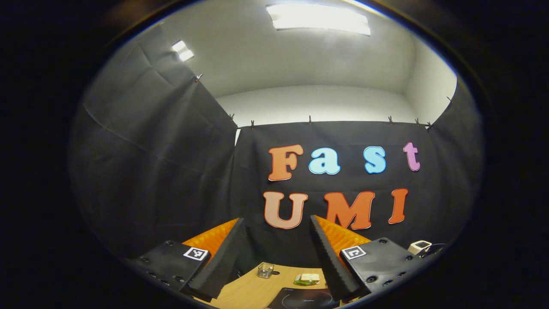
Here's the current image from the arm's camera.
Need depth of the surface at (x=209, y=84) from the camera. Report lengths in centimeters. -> 190.4
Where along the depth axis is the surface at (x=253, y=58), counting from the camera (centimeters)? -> 145.7
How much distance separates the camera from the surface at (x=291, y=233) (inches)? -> 28.2
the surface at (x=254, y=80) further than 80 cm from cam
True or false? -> True
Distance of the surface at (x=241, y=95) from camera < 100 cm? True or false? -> False
